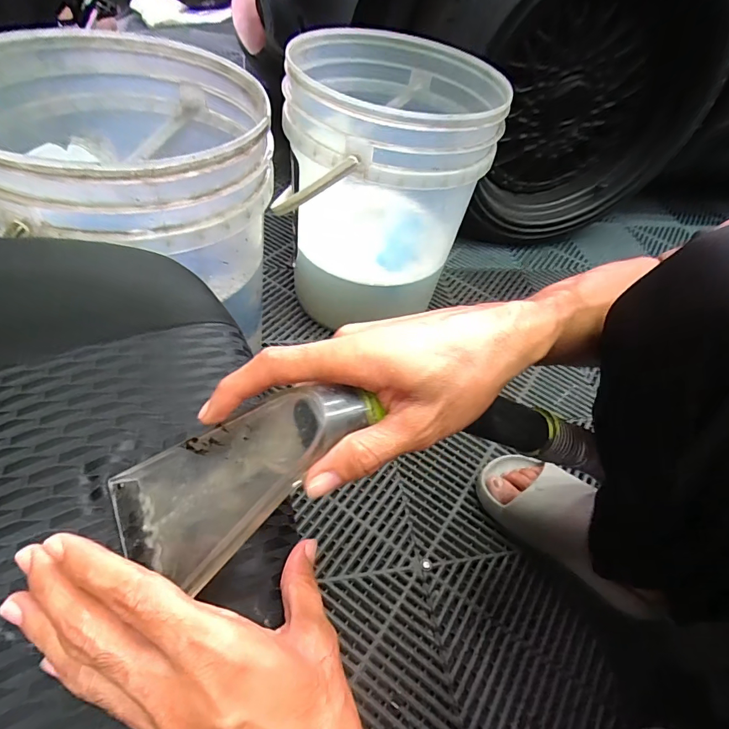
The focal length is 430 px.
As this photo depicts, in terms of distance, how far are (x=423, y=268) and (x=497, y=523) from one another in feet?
1.326

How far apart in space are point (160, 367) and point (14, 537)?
0.429ft

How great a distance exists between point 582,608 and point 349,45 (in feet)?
2.786

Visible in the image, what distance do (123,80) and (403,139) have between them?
0.347 meters

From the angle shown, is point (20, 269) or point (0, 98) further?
point (0, 98)

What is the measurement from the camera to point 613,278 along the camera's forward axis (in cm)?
33.2

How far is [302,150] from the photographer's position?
0.567 m

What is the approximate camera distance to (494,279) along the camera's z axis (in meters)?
0.968

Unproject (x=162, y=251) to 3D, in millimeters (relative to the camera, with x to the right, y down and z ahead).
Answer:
(-184, -102, 396)

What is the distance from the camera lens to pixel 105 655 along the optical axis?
16.6cm

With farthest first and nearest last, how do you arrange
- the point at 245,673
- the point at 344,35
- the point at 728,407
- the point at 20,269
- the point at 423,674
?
the point at 344,35
the point at 423,674
the point at 20,269
the point at 728,407
the point at 245,673

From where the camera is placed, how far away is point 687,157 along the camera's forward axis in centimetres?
111.5

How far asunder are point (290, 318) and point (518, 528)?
0.515m

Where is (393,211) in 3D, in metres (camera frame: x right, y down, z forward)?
(0.050, -0.262, 0.763)

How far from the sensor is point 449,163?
547 mm

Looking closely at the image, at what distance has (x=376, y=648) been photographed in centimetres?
47.4

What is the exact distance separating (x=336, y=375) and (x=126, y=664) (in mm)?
152

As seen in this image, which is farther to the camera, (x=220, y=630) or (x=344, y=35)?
(x=344, y=35)

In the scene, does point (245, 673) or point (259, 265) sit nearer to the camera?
point (245, 673)

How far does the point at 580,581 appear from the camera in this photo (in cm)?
54.0

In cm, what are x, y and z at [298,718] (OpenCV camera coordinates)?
(-2.6, 13.9, 16.1)

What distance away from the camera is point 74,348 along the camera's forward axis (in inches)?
12.25

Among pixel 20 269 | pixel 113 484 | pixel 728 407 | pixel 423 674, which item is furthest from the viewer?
pixel 423 674
